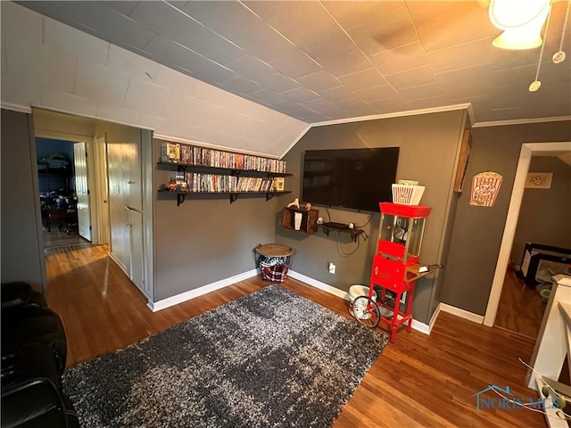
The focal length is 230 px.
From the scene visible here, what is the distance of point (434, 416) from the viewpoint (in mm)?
1539

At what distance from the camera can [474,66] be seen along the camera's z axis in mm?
1477

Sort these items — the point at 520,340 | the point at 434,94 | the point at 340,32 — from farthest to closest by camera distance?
the point at 520,340 → the point at 434,94 → the point at 340,32

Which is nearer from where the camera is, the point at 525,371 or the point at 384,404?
the point at 384,404

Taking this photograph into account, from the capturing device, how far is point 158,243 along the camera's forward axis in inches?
96.7

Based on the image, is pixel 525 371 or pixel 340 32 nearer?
pixel 340 32

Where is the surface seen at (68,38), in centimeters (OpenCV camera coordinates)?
(-130, -105, 135)

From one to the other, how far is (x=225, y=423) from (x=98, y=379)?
99cm

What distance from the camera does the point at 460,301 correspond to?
9.27 ft

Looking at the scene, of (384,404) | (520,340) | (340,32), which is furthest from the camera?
(520,340)

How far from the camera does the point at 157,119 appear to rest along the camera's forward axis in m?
2.12

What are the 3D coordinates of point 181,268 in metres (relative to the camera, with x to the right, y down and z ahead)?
(-1.23, 0.65, 2.69)

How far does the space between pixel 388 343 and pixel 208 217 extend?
7.99 feet

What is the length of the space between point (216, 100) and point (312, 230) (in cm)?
197

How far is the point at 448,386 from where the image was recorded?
1787 mm

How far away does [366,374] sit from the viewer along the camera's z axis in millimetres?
1846

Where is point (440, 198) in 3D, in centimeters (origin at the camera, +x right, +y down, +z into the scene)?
(157, -16, 230)

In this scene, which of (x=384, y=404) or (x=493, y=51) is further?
(x=384, y=404)

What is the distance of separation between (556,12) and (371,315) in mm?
2603

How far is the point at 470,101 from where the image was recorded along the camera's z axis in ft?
6.59

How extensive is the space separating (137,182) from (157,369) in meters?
1.97

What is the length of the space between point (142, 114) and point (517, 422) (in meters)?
3.72

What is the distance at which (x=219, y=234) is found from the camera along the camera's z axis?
3.03 metres
